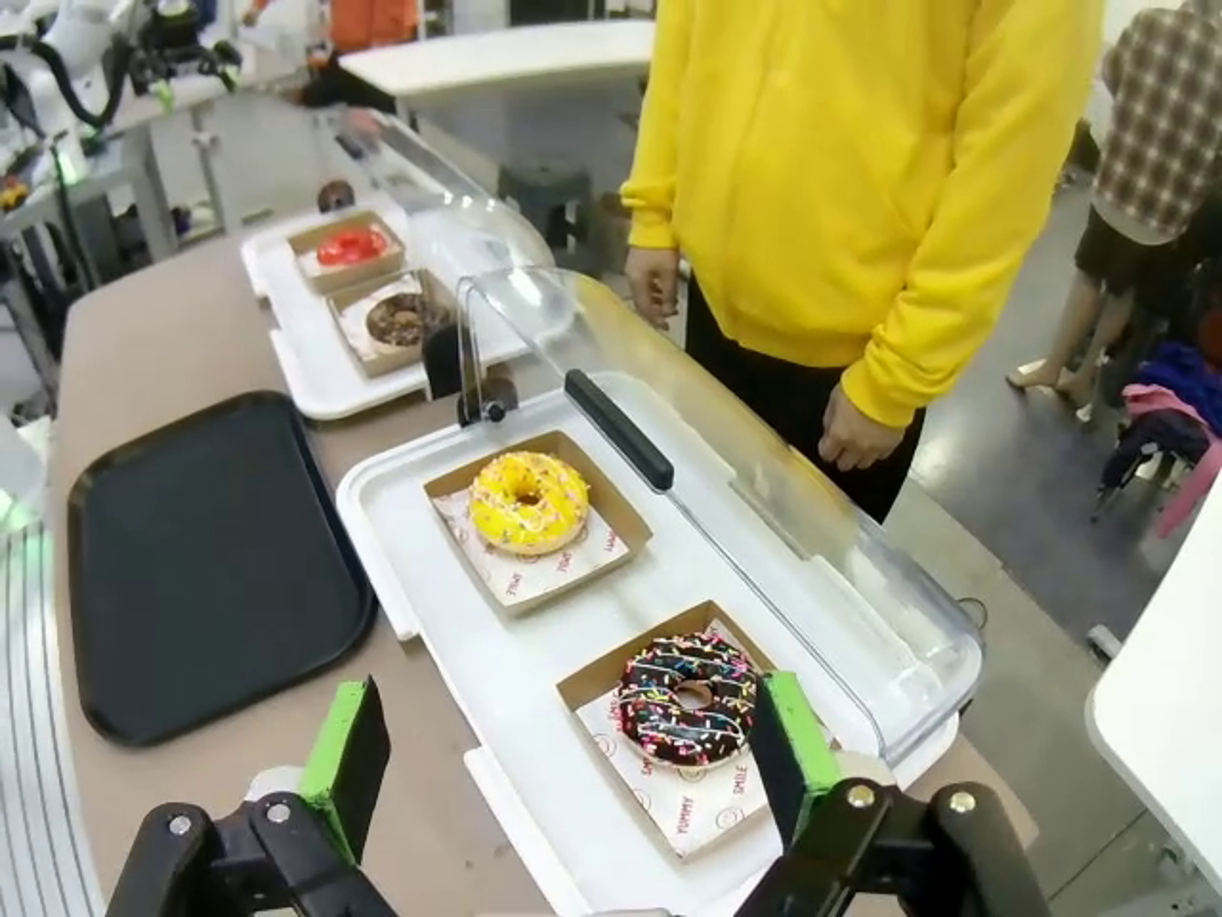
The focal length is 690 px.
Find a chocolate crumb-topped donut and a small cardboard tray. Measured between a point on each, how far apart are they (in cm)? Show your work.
Chocolate crumb-topped donut: at (396, 319), depth ≈ 71.8 cm
Small cardboard tray: at (520, 583), depth ≈ 51.4 cm
Difference in the image plane ≈ 30.0 cm
Depth difference = 71.8 - 51.4 = 20.4 cm
Straight-line distance = √(difference in the image plane² + depth difference²) = √(30.0² + 20.4²) = 36.3 cm
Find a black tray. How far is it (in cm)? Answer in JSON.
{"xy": [218, 583], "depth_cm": 50.3}
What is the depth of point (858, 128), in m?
0.479
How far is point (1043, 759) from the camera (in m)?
1.181
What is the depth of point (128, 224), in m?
2.191
